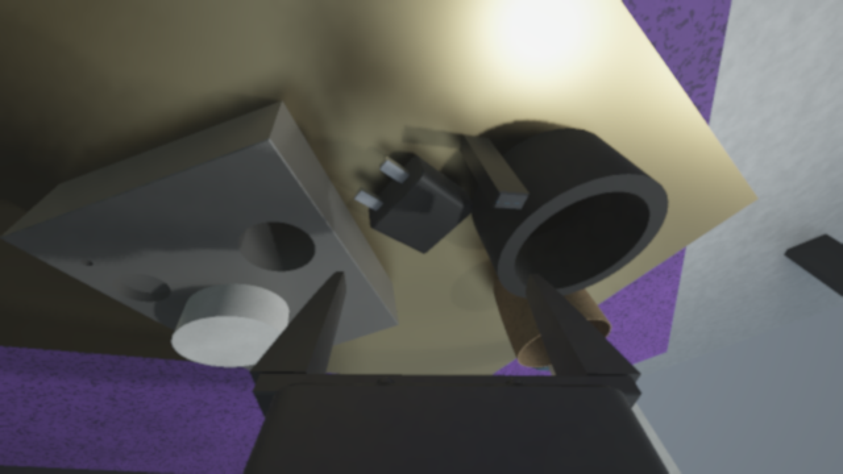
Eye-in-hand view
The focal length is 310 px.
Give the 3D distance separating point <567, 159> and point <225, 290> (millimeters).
~180mm
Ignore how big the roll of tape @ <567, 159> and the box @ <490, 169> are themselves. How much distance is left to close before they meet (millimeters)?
~12mm
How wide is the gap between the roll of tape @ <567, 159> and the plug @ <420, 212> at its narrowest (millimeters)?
~8mm
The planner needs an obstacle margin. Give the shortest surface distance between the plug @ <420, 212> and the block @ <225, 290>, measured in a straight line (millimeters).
~10mm
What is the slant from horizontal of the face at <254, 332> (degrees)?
~0°
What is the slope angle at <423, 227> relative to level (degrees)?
~0°
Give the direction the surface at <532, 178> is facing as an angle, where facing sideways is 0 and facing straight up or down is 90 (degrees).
~0°
